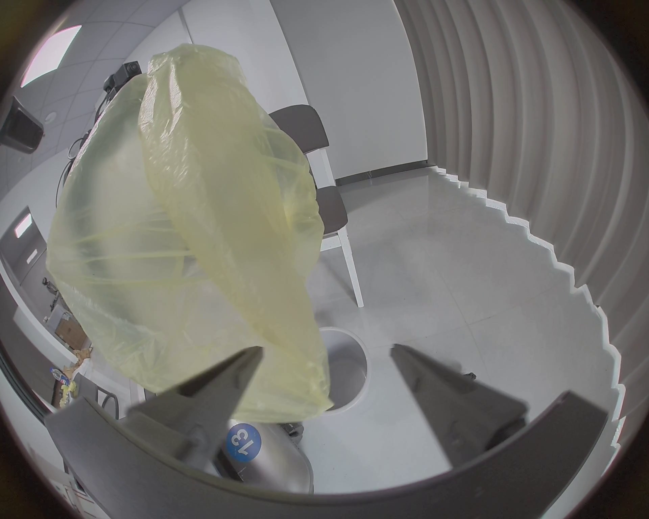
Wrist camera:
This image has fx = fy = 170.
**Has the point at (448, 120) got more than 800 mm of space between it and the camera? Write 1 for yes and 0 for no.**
1

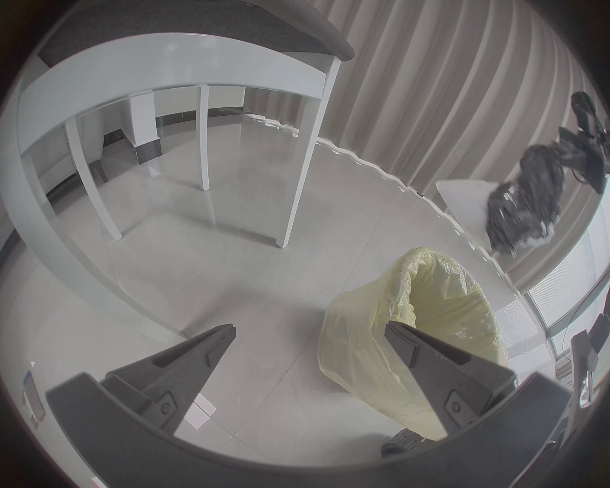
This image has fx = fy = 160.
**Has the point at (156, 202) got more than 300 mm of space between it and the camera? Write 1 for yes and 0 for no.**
1

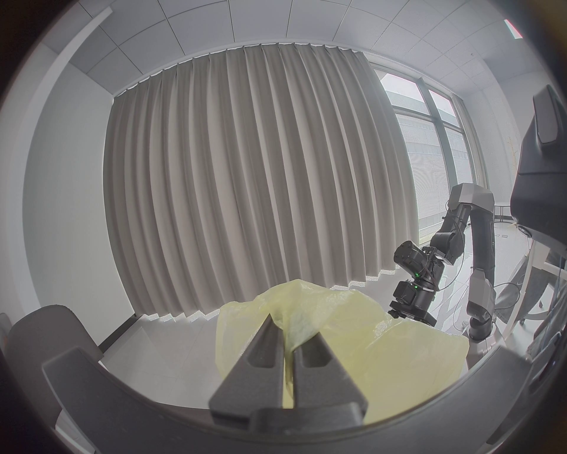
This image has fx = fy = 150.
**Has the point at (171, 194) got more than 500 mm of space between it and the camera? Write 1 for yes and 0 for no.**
1

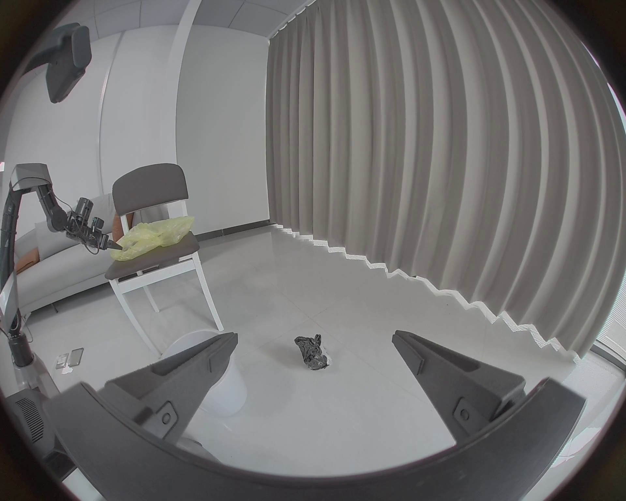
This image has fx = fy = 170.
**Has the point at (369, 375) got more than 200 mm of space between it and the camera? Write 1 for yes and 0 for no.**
1

